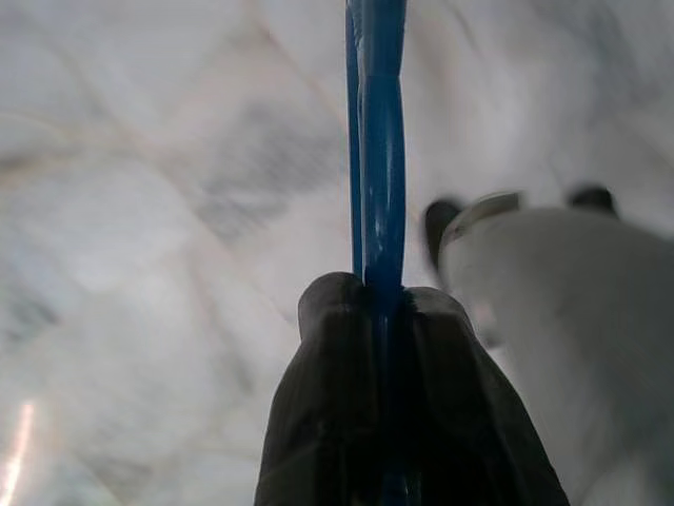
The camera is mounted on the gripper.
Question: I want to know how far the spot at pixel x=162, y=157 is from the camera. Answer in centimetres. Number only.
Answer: 62.2

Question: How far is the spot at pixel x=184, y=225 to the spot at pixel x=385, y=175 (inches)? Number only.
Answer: 24.6

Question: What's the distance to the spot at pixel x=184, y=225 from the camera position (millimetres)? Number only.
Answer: 655

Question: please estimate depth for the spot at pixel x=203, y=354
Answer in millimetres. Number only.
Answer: 702

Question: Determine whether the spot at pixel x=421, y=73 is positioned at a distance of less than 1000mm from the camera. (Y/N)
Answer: Y

